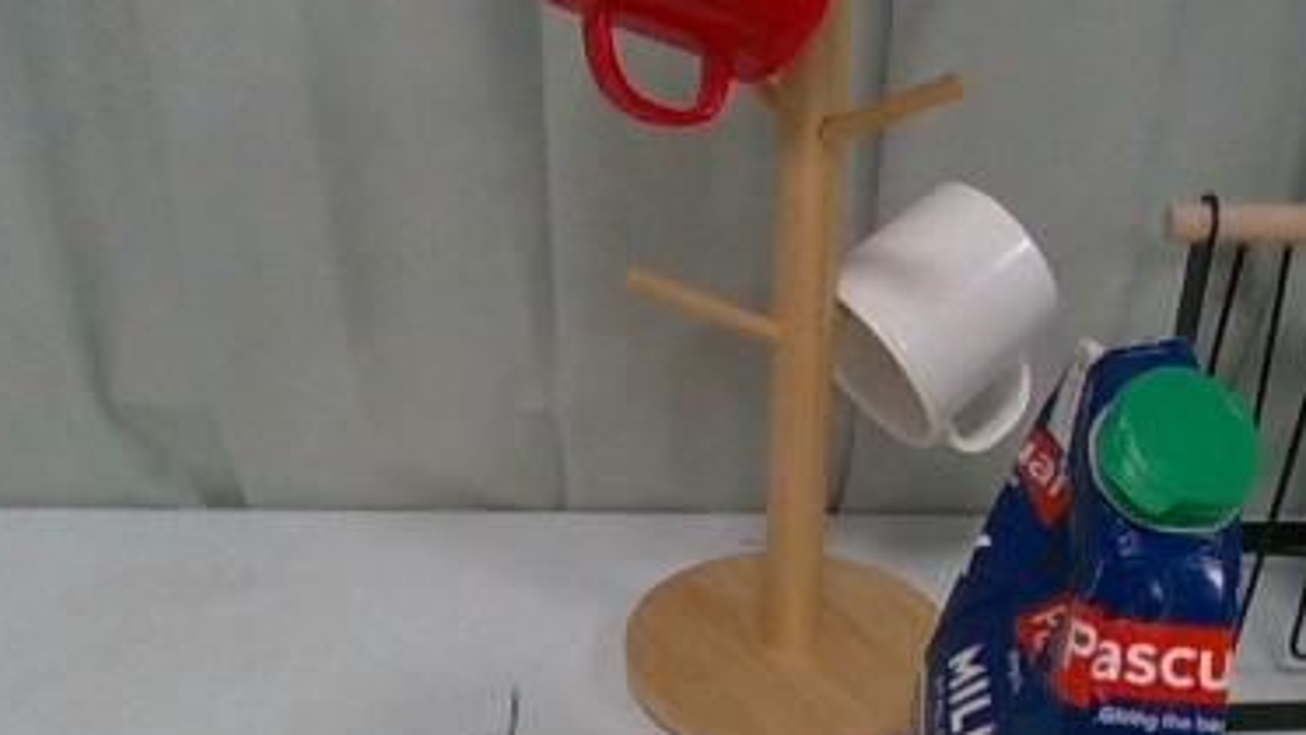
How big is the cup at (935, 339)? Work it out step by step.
Actual size ≈ 9.0 cm
Edges: (910, 441), (973, 190)
Apparent size = √((973 - 910)² + (441 - 190)²) = 259 px
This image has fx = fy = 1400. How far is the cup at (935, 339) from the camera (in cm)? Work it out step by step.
Distance from the camera = focal length · actual size / apparent size = 1400 · 9.0 / 259 = 48.6 cm
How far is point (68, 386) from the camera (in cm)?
58.1
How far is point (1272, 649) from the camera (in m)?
0.549
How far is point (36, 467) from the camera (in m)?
0.612
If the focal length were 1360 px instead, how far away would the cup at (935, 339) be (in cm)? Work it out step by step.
Distance from the camera = focal length · actual size / apparent size = 1360 · 9.0 / 259 = 47.3 cm
